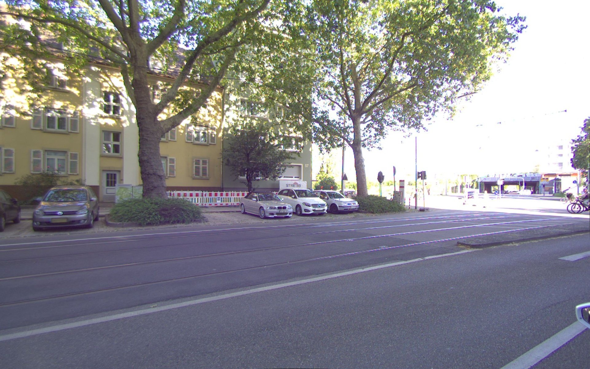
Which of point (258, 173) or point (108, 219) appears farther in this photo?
point (258, 173)

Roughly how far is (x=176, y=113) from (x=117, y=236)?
887 centimetres

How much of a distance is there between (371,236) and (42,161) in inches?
929

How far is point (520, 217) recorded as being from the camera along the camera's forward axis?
48.4ft

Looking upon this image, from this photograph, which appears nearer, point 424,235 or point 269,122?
point 424,235

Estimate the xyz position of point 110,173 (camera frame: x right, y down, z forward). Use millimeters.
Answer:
(-14421, -967, 23357)

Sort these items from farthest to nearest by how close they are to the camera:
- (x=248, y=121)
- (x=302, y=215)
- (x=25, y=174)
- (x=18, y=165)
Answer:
(x=248, y=121)
(x=18, y=165)
(x=25, y=174)
(x=302, y=215)

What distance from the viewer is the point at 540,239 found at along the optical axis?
28.1 ft

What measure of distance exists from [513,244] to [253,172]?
21039 mm

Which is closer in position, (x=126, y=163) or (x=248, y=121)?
(x=126, y=163)

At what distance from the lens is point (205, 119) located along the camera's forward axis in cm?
2724

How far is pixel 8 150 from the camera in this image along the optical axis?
20095 mm

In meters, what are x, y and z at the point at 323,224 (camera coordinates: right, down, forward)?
(1.04, 1.41, 11.83)

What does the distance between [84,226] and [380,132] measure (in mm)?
20417

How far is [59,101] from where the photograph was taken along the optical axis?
70.8ft

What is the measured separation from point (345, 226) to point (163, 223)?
7.54 metres

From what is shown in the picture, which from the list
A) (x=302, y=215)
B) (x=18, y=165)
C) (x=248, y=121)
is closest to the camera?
(x=302, y=215)

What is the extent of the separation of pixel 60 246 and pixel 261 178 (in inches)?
899

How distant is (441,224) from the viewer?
1193cm

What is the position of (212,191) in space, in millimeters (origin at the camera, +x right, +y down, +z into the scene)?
(-5933, 309, 21184)

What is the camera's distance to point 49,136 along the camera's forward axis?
69.9 feet

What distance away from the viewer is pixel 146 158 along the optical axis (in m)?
13.9

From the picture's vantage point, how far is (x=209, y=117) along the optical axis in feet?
90.0
